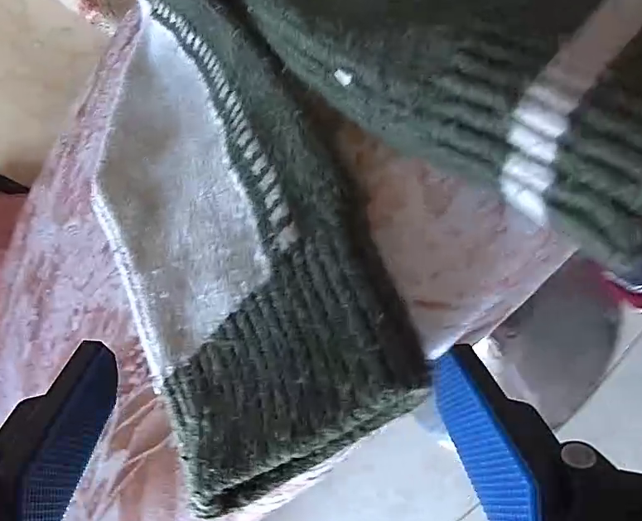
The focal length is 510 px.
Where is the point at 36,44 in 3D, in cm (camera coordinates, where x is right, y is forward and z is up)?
(-57.1, 85.1, 43.0)

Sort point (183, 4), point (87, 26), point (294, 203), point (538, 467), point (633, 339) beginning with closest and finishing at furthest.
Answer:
point (538, 467)
point (294, 203)
point (183, 4)
point (633, 339)
point (87, 26)

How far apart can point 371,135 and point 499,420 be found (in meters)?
0.076

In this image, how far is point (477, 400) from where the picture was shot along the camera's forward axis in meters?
0.092

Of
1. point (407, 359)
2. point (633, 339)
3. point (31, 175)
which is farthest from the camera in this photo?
point (31, 175)

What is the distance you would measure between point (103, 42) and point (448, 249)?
1024 mm

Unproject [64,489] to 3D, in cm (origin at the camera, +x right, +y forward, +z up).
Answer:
(-4.6, 7.9, -4.4)

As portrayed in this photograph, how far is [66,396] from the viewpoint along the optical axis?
0.280 ft

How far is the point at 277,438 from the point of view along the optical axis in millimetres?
108

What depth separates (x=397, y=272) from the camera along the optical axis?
0.111 meters

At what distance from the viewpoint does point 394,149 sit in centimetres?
12.1

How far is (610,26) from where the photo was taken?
78 mm

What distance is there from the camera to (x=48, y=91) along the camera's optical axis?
0.919 m

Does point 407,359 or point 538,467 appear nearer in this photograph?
point 538,467

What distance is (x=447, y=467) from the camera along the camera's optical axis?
762 mm

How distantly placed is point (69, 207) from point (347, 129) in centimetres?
36.1

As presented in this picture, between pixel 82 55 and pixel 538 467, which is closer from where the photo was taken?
pixel 538 467

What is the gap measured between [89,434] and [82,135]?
0.494 m

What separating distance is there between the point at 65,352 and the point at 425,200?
9.97 inches

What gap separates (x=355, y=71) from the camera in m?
0.127

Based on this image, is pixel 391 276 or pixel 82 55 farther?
pixel 82 55

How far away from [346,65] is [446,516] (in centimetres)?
77.8

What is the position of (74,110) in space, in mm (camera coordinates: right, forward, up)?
(-350, 648, 210)
